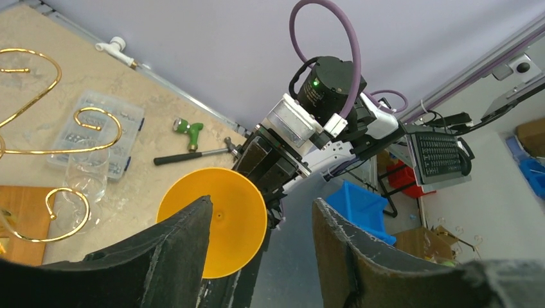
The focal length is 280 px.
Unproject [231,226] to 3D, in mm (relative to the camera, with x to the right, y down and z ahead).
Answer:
(-39, 59, 233)

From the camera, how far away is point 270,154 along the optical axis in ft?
0.978

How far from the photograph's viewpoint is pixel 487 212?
2.338 m

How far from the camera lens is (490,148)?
8.627ft

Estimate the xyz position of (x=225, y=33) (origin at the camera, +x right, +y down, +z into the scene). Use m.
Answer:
(-0.139, -0.337, 0.750)

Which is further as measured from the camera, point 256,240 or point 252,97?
point 252,97

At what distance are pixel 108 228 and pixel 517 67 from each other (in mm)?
964

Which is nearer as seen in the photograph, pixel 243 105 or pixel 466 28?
pixel 466 28

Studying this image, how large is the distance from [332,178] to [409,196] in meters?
2.299

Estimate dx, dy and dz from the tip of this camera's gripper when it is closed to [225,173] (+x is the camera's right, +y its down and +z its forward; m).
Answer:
(-0.033, -0.010, 0.074)

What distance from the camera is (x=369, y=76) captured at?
0.757 meters

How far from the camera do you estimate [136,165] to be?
65.6cm

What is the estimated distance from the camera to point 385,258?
7.1cm

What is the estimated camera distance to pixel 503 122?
255.4 cm

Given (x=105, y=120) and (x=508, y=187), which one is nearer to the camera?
(x=105, y=120)

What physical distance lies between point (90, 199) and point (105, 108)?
0.222 meters

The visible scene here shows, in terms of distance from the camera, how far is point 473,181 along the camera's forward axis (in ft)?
8.513

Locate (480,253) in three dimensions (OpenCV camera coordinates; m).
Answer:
(1.645, 0.782, 2.205)

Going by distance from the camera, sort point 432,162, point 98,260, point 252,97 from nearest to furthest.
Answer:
point 98,260 → point 432,162 → point 252,97

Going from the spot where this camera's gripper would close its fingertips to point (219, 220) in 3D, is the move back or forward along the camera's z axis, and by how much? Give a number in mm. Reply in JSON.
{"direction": "forward", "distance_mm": 90}

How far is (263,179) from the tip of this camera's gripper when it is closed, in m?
0.161

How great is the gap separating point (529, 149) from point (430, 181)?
2.464 m

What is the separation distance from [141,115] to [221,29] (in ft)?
1.027

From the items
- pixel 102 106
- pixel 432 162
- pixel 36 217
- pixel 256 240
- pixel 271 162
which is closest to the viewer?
pixel 256 240

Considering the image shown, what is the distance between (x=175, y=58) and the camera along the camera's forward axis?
2.739 feet

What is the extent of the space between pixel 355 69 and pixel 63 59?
76.1 cm

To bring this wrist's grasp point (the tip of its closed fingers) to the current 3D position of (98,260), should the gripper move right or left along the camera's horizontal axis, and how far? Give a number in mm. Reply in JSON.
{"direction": "left", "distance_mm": 35}
